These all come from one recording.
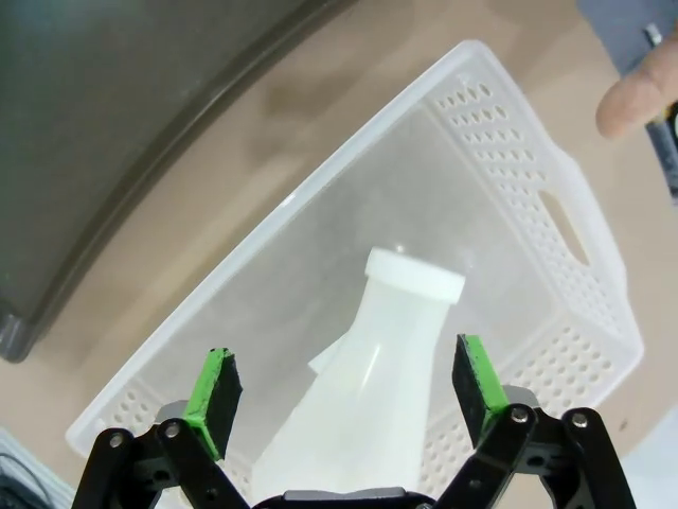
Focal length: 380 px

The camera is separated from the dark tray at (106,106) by 7.2 inches.
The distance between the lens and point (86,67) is 6.8 inches.
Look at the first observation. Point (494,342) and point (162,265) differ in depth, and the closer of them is point (162,265).
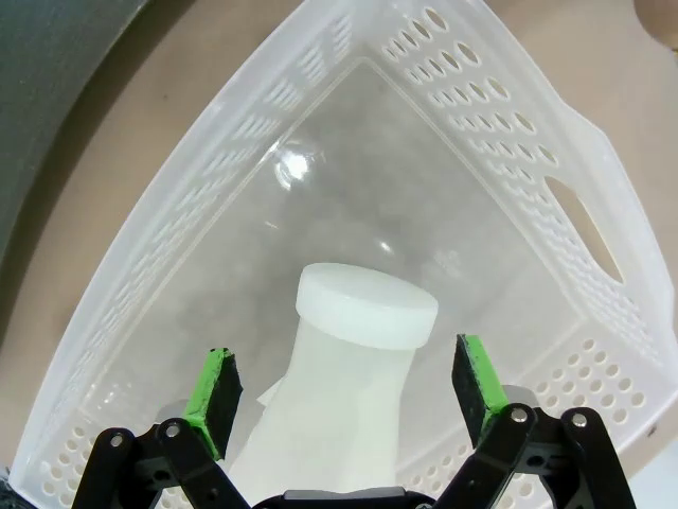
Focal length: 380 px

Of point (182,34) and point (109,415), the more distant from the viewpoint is point (109,415).
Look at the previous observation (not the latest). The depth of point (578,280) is 7.9 inches.
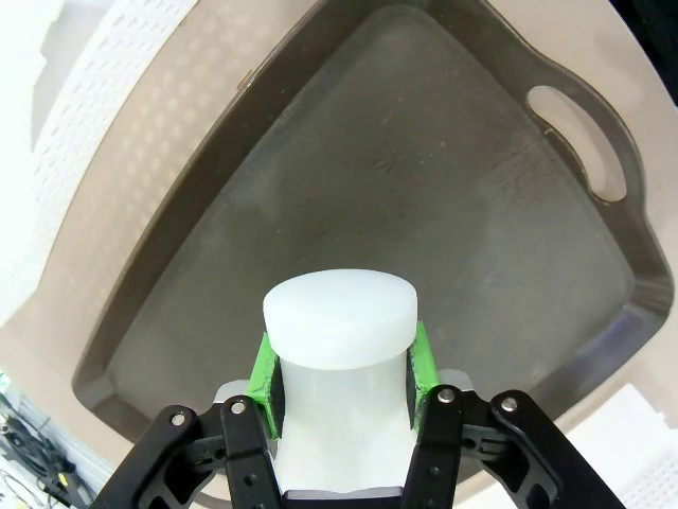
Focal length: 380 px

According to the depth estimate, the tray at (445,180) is 7.8 inches from the camera.
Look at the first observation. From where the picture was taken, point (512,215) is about 8.8 inches away.
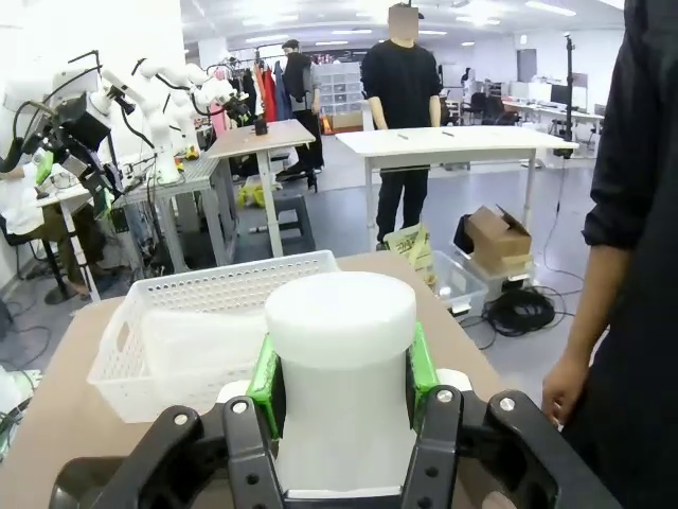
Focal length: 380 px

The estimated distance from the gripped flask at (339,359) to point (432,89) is 85.8 inches.
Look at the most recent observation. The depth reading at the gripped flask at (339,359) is 4.6 inches.
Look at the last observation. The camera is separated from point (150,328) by 14.4 inches.
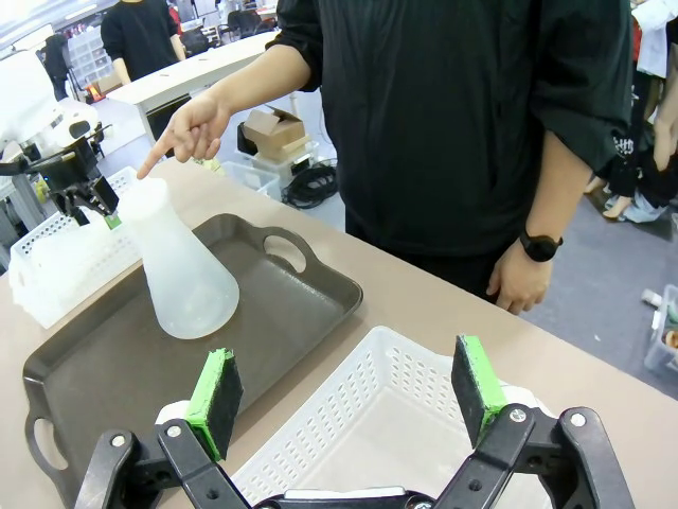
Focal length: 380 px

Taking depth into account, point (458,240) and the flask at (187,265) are 13.6 inches apart.
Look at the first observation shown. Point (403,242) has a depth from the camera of 8.8 inches.
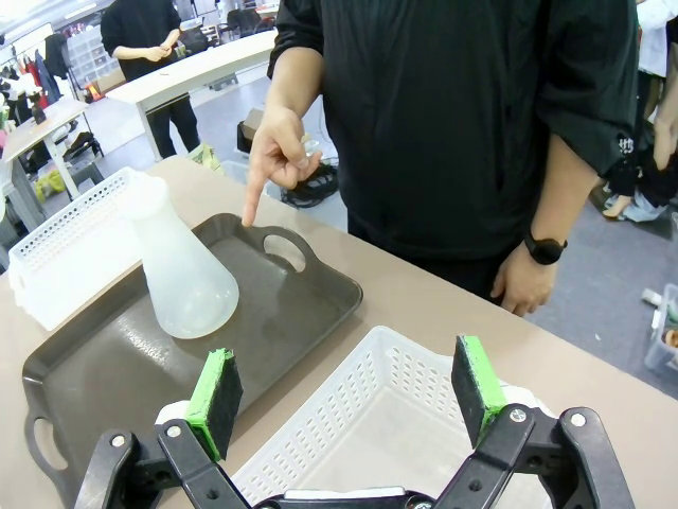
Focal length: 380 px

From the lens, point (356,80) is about 16.8 inches away.
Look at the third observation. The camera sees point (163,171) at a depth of 8.0 inches.
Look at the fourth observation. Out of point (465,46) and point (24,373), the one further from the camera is point (465,46).
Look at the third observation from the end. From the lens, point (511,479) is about 3.4 inches away.
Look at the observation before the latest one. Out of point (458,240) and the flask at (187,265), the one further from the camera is point (458,240).
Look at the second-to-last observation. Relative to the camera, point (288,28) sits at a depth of 20.2 inches.
